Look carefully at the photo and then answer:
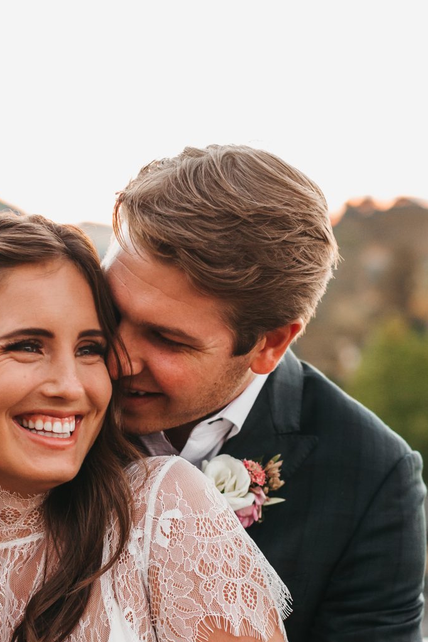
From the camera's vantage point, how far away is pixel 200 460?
202 cm

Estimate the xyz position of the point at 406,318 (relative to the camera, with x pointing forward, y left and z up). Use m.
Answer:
(31.99, -5.49, 0.05)

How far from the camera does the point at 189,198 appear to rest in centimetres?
193

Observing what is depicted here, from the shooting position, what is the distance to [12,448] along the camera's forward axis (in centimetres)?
169

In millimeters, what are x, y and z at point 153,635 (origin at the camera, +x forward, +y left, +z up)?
(1646, 93, -483)

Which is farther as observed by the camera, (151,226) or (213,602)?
(151,226)

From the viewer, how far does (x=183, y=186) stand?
1.95 metres

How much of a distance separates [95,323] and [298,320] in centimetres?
46

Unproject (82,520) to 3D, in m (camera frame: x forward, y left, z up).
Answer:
(1.74, 0.21, -0.32)

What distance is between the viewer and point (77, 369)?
1.74m

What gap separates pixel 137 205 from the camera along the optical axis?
6.50 feet

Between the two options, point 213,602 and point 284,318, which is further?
point 284,318

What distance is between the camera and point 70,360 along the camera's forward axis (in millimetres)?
1715

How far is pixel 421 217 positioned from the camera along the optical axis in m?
31.8

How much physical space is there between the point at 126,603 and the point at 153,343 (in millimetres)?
480

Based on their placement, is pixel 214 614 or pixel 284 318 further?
pixel 284 318

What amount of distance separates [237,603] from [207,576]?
6cm

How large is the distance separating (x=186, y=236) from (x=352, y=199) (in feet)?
92.1

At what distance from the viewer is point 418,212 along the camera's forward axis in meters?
31.7

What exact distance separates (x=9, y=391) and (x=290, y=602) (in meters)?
0.60

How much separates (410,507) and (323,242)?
20.2 inches
